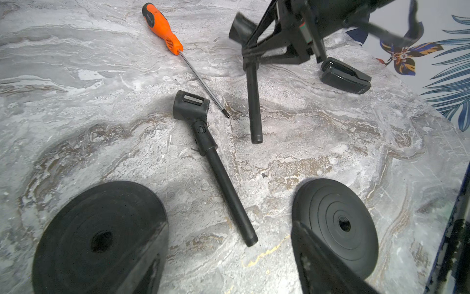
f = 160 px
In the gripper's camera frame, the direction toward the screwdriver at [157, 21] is up.
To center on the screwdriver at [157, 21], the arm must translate left.
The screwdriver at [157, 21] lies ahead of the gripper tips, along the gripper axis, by 280 millimetres.
